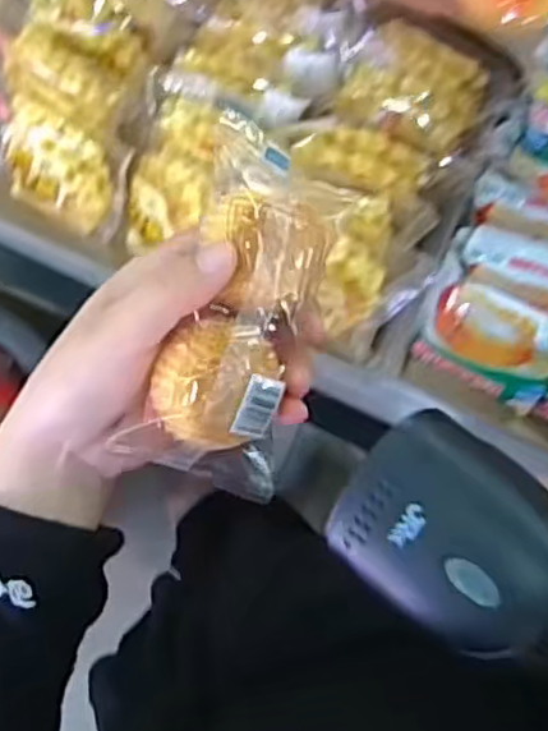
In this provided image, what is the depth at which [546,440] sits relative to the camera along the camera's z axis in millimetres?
515

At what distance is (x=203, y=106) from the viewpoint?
1.565 feet

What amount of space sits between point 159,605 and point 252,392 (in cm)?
30.4

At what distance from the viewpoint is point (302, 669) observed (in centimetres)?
38.3

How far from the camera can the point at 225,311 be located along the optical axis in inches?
11.62

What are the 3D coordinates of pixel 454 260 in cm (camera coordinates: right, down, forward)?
(10.0, -6.1, 47.3)

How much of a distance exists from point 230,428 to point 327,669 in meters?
0.136

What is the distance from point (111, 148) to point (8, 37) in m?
0.093

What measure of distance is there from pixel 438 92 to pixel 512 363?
0.520 feet

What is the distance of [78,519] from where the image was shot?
334 millimetres

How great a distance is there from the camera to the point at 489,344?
47.6 centimetres

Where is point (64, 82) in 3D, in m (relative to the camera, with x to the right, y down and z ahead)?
(-0.120, -0.162, 0.464)

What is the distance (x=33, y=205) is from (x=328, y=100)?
0.619 ft

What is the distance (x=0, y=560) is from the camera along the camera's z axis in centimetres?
32.3

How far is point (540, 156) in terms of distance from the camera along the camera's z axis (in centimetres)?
43.2

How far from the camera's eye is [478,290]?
48.0 cm

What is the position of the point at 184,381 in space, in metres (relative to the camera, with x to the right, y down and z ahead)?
(-0.032, 0.005, 0.297)

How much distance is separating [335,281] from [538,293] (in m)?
0.114
